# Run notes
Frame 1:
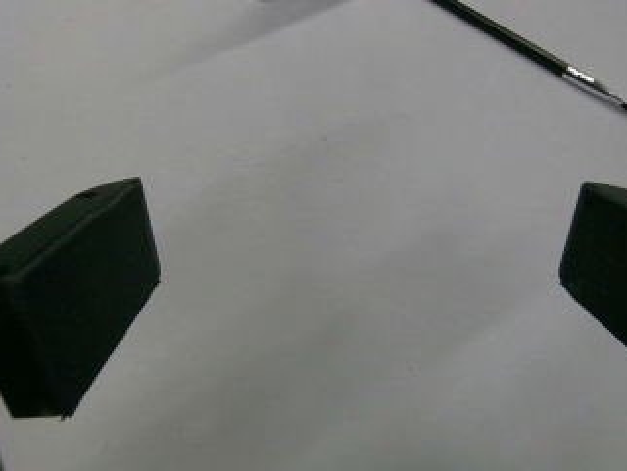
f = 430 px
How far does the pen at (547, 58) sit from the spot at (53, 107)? 0.246 meters
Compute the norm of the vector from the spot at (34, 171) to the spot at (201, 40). 0.104 meters
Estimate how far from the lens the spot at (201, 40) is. 0.227 meters
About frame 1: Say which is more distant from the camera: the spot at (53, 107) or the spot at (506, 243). the spot at (53, 107)
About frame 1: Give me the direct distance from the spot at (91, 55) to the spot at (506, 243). 0.224 meters
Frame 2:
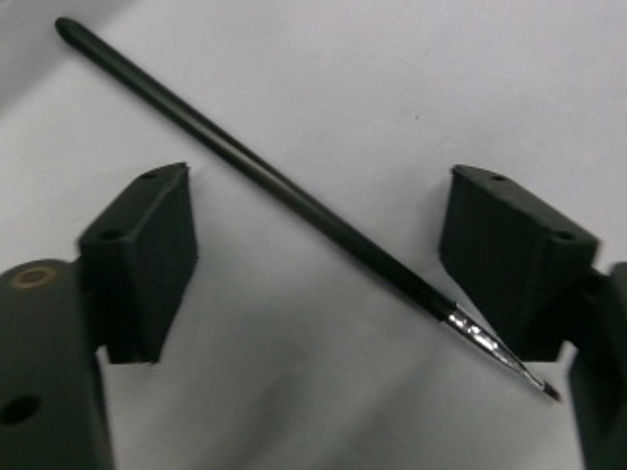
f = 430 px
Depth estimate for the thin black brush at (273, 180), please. 0.103 meters
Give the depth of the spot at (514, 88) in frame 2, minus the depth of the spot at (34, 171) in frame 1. -0.086 meters
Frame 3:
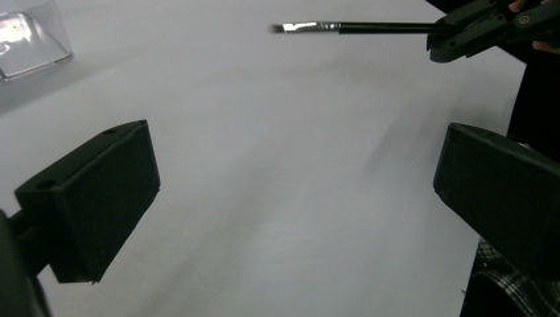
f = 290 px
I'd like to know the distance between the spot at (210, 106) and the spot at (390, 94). 0.181 meters
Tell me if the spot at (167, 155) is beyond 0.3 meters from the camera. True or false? false
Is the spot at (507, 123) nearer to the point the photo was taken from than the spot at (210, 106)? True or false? false
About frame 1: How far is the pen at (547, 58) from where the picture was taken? 0.209 meters
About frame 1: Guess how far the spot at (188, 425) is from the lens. 0.143 meters
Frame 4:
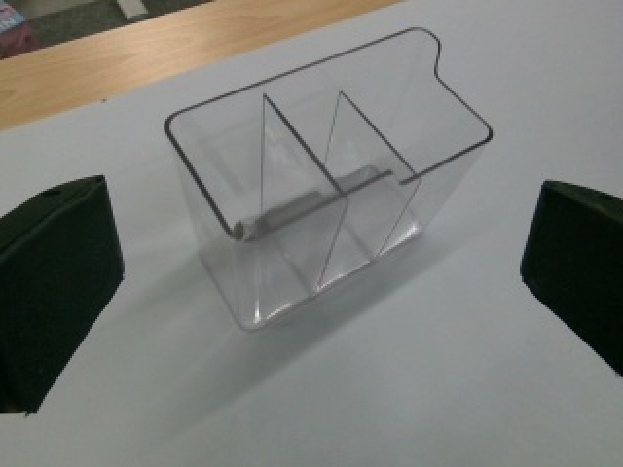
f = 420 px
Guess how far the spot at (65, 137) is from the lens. 0.266 meters
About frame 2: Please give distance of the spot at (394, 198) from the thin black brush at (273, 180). 0.030 meters
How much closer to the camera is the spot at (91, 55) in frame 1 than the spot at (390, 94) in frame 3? 0.063 meters
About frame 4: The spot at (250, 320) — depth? 0.217 meters
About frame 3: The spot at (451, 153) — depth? 0.083 meters
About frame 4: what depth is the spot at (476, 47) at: 0.358 meters
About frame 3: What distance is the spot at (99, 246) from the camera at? 0.064 meters
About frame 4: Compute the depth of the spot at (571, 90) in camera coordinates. 0.343 meters
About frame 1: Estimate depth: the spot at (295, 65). 0.216 meters
